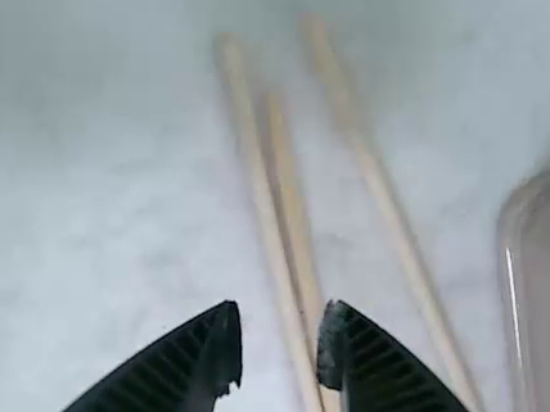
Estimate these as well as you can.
estimated depth of the point at <309, 62> - 18 cm.
closer one (the point at <121, 375>, the point at <274, 262>) - The point at <121, 375>.
camera range to the point at <274, 193> - 19 cm.
point-to-point distance the point at <274, 262>–the point at <274, 193> - 2 cm.
the point at <235, 250> camera distance - 19 cm.
measured depth of the point at <100, 49> - 16 cm.
depth to the point at <496, 207> - 21 cm.
